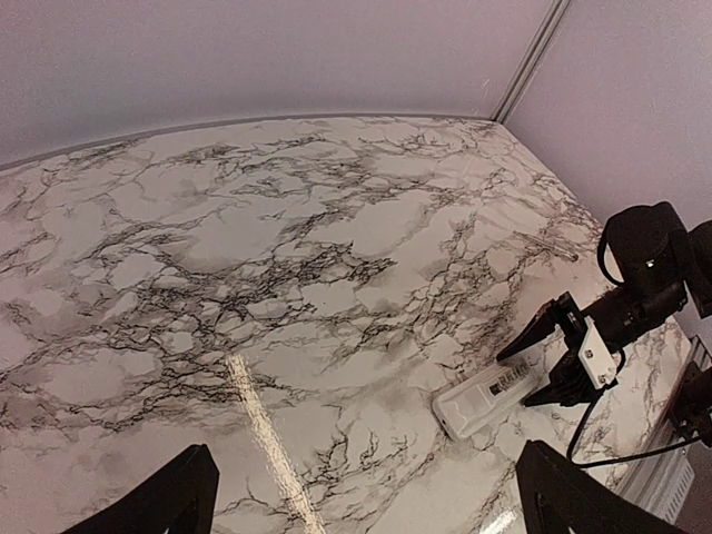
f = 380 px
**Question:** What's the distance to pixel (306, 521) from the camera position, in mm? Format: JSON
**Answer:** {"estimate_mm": 247}

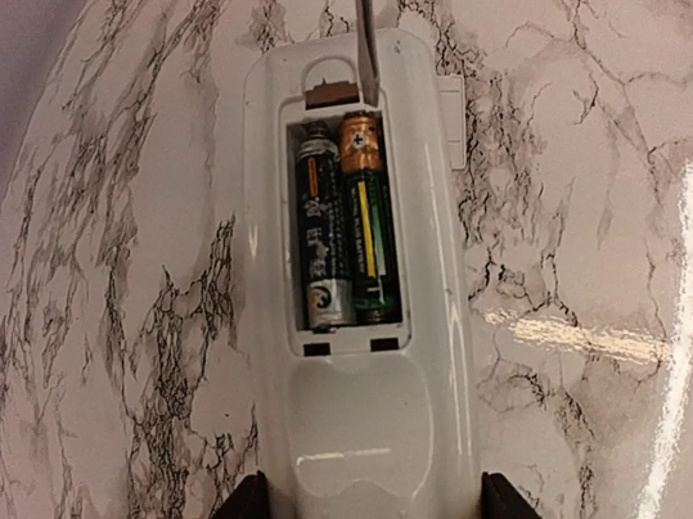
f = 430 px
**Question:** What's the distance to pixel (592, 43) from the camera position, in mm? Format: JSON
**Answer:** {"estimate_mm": 192}

